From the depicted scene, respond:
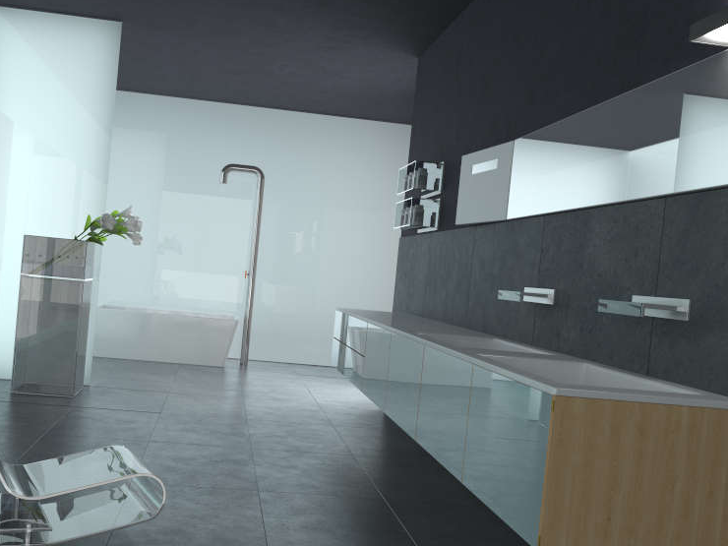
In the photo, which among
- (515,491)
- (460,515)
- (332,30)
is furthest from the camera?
(332,30)

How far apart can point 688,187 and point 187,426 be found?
490 cm

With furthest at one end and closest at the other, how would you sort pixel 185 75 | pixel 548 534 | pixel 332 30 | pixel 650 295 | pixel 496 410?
1. pixel 185 75
2. pixel 332 30
3. pixel 650 295
4. pixel 496 410
5. pixel 548 534

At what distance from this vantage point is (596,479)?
9.75 feet

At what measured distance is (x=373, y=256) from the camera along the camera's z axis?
1328 centimetres

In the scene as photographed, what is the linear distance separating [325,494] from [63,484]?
187 centimetres

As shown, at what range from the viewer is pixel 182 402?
8.47m

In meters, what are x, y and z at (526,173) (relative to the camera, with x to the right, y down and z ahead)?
(1.02, -0.62, 5.55)

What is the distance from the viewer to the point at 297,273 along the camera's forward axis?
43.0 feet

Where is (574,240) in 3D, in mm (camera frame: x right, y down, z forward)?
(1128, -173, 4752)

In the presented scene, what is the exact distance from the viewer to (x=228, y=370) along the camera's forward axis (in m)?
11.5

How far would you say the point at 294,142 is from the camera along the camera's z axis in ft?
42.9

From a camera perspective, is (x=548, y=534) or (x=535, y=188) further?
(x=535, y=188)

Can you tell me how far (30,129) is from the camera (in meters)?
8.79

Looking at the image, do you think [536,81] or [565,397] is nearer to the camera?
[565,397]

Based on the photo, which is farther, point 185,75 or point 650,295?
point 185,75

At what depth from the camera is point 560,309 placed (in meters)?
4.84

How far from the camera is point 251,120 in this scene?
13.0 meters

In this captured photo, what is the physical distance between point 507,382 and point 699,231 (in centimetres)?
98

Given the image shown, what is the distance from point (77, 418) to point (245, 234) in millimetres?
6120

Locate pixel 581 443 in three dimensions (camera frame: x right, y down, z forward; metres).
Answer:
(0.73, 0.57, 2.96)

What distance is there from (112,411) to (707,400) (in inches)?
227

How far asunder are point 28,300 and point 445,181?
402 cm
